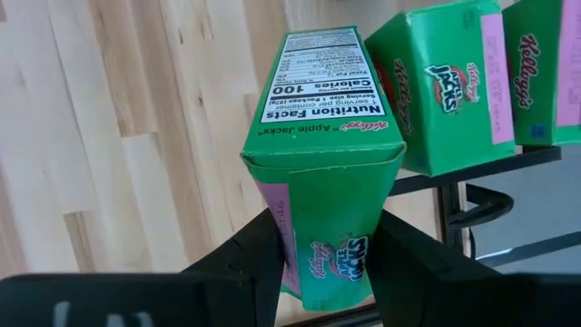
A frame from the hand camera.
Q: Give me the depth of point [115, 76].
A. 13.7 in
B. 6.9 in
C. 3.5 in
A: A
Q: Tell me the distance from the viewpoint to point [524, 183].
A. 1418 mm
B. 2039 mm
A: A
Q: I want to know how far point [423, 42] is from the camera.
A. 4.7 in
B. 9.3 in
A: A
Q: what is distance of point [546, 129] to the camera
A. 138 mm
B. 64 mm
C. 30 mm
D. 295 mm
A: A
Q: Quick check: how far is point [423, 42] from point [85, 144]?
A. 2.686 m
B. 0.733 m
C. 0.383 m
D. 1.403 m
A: C
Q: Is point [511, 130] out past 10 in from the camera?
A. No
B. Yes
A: A
